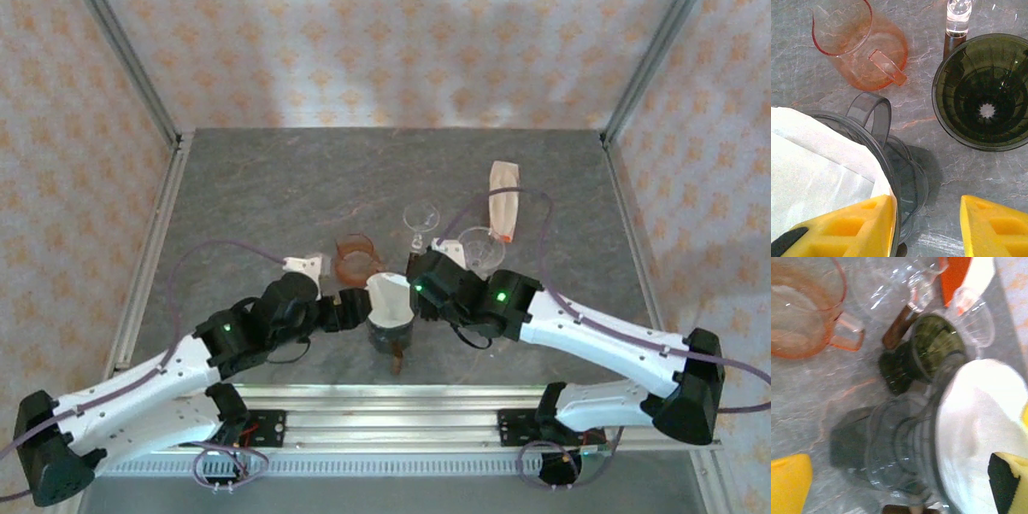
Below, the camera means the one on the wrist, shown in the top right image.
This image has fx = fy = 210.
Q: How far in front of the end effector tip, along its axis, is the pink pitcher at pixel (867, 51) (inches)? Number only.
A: 6.7
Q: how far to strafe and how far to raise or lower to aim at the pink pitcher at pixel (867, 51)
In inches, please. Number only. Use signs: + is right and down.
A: [-2.5, -1.8]
